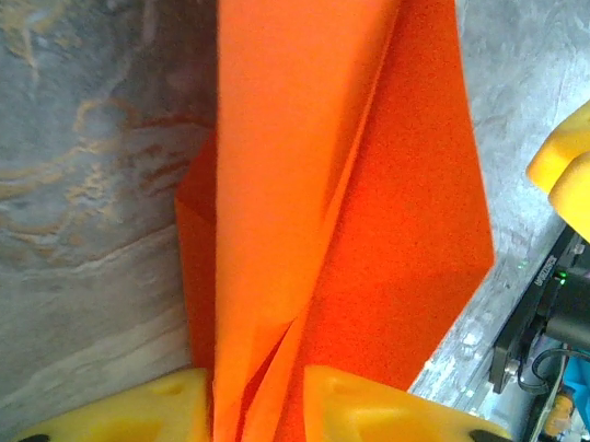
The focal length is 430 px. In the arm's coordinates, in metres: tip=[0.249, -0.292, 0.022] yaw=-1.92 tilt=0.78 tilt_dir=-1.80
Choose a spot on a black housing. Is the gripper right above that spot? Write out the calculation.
Black housing: pixel (547, 277)
Going straight down, the gripper lands at: (239, 378)
Offset right in the picture ~ 0.371 m
Offset up in the picture ~ -0.111 m, ignoring height (the point only appears above the landing spot because of the viewpoint)
Picture right, in the arm's axes = (cos(yaw), sin(yaw)) = (cos(-1.92), sin(-1.92)) = (-0.342, -0.940)
Picture up, in the arm's axes = (-sin(yaw), cos(yaw)) = (0.940, -0.342)
Move = offset right * picture right + offset up * picture up = 0.371 * (-0.342, -0.940) + (-0.111) * (0.940, -0.342) = (-0.231, -0.311) m
New position = tip + move = (0.249, -0.292) + (-0.231, -0.311) = (0.018, -0.603) m
Length of the move = sqrt((-0.231)**2 + (-0.311)**2) = 0.387 m
Lined up (within 0.02 m)? 0.387 >= 0.02, so no
